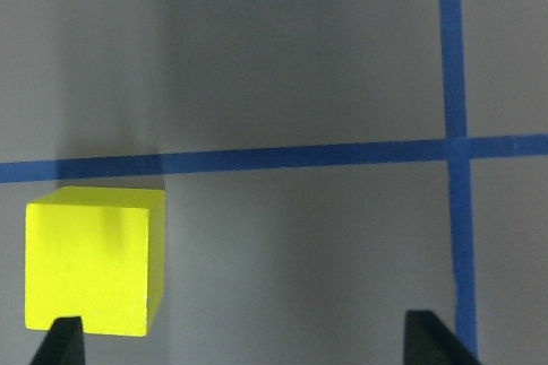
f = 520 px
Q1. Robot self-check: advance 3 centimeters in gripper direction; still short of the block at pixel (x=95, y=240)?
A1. yes

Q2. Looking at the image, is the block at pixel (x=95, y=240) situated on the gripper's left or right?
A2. left

